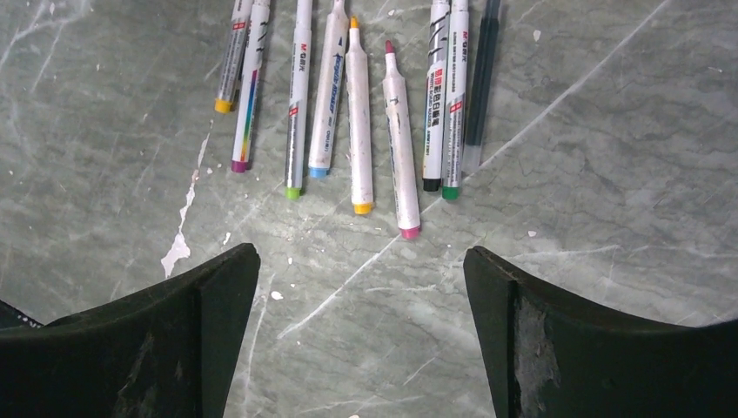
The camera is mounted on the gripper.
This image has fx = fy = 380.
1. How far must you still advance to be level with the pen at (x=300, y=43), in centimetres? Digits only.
12.8
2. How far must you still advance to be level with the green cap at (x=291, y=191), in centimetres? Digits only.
7.7
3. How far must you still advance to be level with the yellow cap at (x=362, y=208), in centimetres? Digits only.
6.3
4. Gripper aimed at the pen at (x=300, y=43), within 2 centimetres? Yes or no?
No.
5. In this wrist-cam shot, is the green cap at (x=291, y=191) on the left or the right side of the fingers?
left
